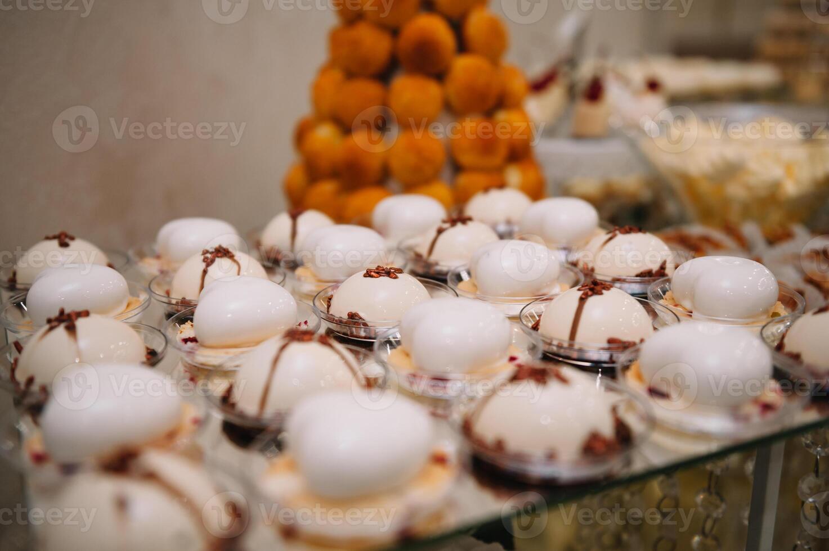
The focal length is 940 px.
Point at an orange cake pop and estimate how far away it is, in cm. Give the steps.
Pixel: (361, 48)
Endpoints: (328, 44), (390, 53)
Span in the image = √((390 − 328)² + (53 − 44)²) = 63 px
Physical span ≈ 4.3 cm
Depth = focal length × physical span / span in the image = 940 × 4.3 / 63 = 64.2 cm
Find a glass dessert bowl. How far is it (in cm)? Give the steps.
Pixel: (359, 472)
Endpoints: (251, 481), (460, 465)
Span in the image = √((460 − 251)² + (481 − 465)²) = 210 px
Physical span ≈ 7.0 cm
Depth = focal length × physical span / span in the image = 940 × 7.0 / 210 = 31.3 cm
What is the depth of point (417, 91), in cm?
64.3
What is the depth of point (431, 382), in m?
0.38
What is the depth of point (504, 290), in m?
0.48
